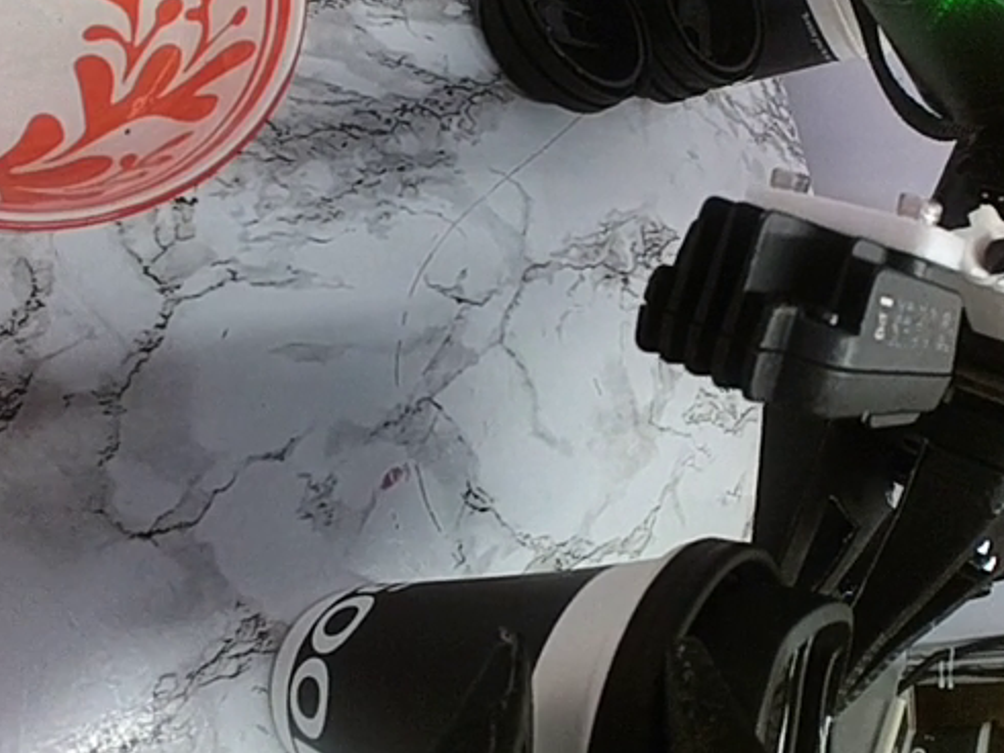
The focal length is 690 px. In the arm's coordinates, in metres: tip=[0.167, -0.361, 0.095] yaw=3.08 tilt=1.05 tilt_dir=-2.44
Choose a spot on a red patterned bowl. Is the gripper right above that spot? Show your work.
Red patterned bowl: at (115, 7)
Where the gripper would land: (596, 672)
Error right in the picture ≈ -0.066 m
Error up in the picture ≈ 0.128 m
Picture right, in the arm's axes = (cos(yaw), sin(yaw)) = (cos(3.08), sin(3.08)) = (-0.998, 0.062)
Picture up, in the arm's axes = (-sin(yaw), cos(yaw)) = (-0.062, -0.998)
Move = error right × picture right + error up × picture up = -0.066 × (-0.998, 0.062) + 0.128 × (-0.062, -0.998) = (0.058, -0.132) m
New position = tip + move = (0.167, -0.361) + (0.058, -0.132) = (0.225, -0.493) m
Length of the move = √(0.058² + (-0.132)²) = 0.144 m
Lined up (within 0.02 m)? 0.144 ≥ 0.02, so no
